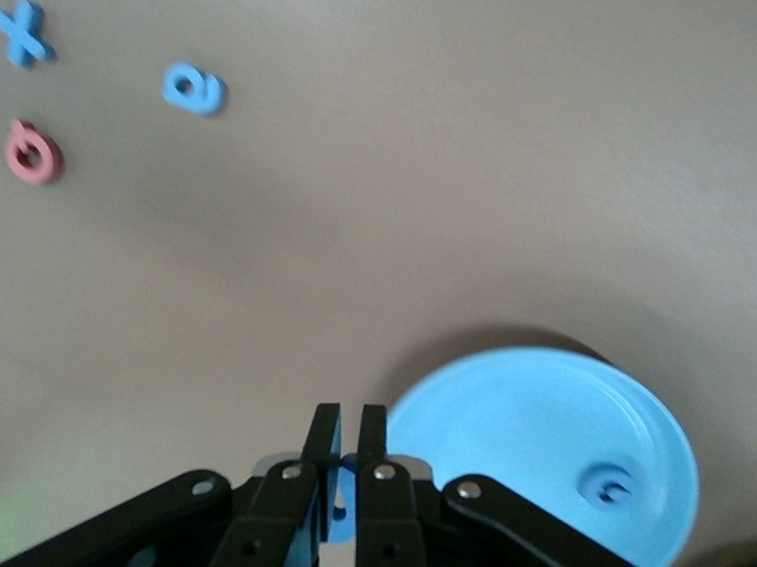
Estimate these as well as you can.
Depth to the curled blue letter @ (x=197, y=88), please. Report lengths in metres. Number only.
0.293

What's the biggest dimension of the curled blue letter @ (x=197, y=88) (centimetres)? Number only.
3.8

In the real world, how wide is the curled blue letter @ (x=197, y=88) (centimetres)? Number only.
2.3

